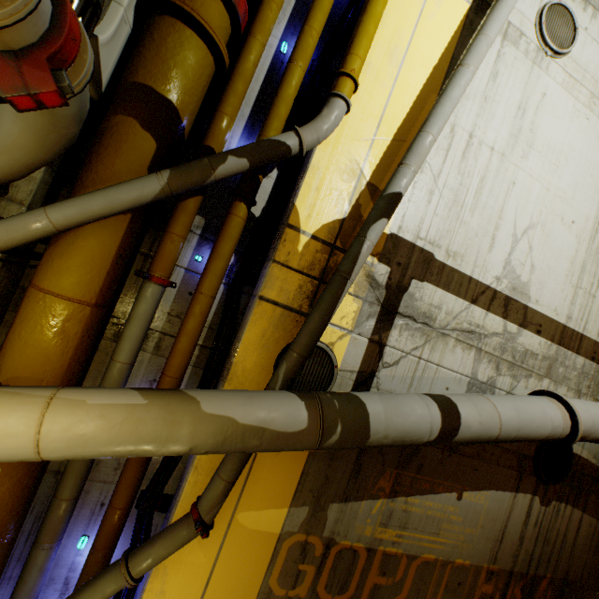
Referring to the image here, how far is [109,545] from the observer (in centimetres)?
324

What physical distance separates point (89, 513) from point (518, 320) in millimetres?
6442

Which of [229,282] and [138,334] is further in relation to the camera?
[229,282]

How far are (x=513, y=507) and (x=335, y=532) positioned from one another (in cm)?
310

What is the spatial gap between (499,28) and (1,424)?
6.34 m

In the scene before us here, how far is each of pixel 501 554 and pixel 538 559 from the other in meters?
0.86

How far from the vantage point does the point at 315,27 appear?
145 inches

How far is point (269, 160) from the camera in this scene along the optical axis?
3.20 metres

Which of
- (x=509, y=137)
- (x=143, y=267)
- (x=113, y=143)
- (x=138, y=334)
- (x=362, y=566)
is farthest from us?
(x=509, y=137)

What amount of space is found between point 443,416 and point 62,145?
402cm

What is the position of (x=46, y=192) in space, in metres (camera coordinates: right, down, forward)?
(-2.63, -1.12, 3.12)

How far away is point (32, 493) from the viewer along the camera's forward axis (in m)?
3.03

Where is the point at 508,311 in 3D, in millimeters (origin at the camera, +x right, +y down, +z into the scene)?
(3249, 182, 4652)

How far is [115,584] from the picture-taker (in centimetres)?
288

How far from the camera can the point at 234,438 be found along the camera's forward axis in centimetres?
232

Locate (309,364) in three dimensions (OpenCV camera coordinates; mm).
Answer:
(122, 806, 3711)

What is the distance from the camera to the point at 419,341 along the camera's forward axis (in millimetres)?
4215

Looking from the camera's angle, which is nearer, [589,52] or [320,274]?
[320,274]

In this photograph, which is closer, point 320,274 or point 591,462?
point 320,274

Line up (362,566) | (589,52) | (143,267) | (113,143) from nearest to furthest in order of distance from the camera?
(113,143) < (143,267) < (362,566) < (589,52)

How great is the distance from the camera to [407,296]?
4.14m

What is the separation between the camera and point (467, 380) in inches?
176

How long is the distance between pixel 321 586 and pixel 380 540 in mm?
958
